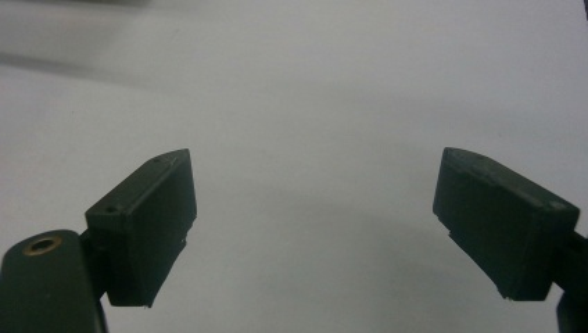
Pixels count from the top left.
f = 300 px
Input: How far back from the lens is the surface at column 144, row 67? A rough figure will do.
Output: Around 21 cm.
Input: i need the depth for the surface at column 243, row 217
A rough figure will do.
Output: Around 15 cm.
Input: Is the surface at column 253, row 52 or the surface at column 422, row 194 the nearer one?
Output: The surface at column 422, row 194.
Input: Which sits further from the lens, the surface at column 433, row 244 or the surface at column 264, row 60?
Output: The surface at column 264, row 60.
